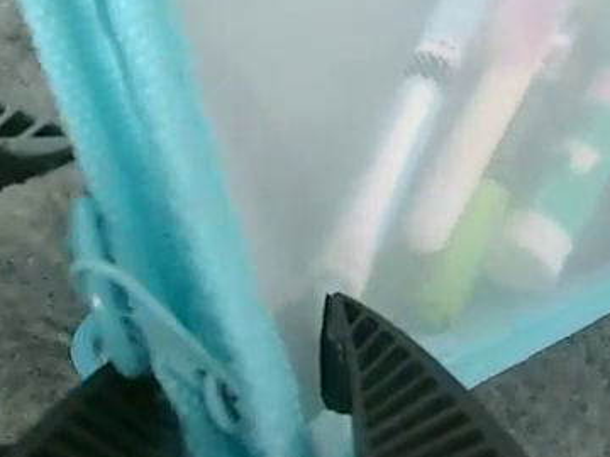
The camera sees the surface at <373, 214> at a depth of 203 millimeters.
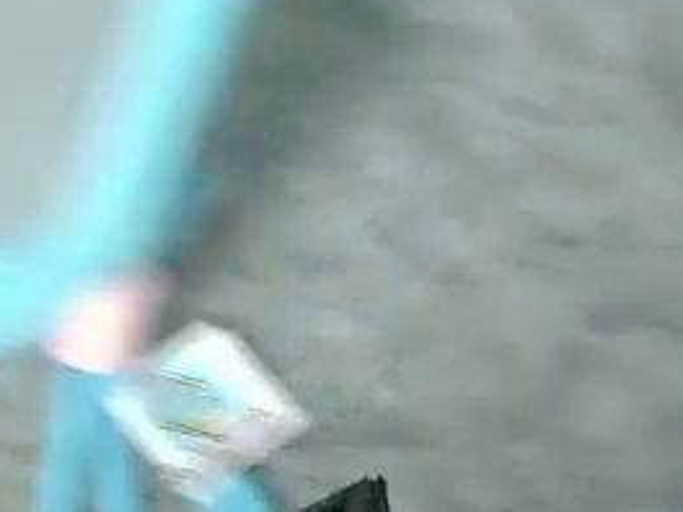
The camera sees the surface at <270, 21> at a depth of 242 millimeters.
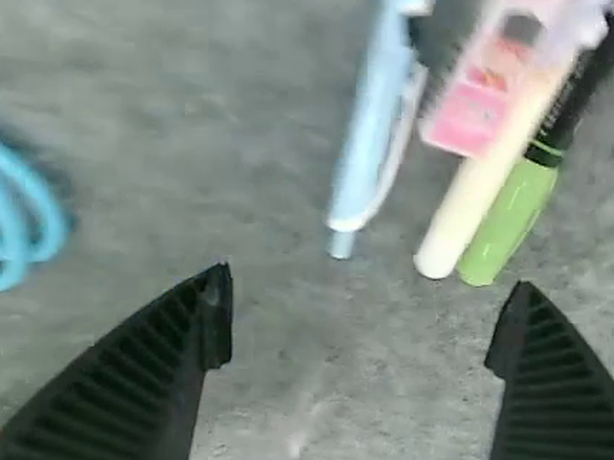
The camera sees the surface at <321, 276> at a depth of 198 millimeters.
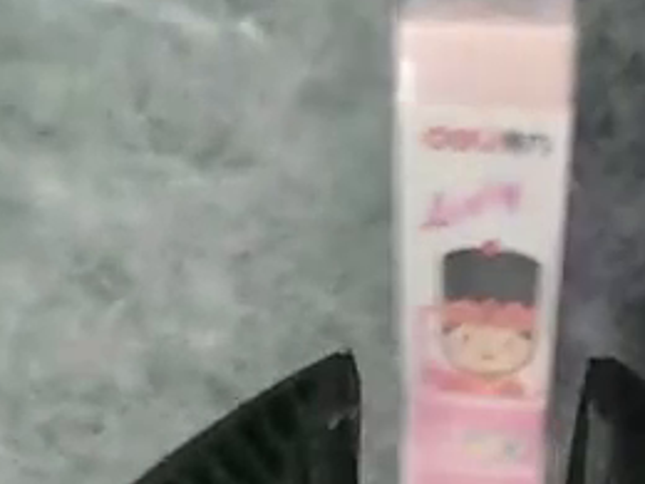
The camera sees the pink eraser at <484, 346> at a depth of 115 millimeters.
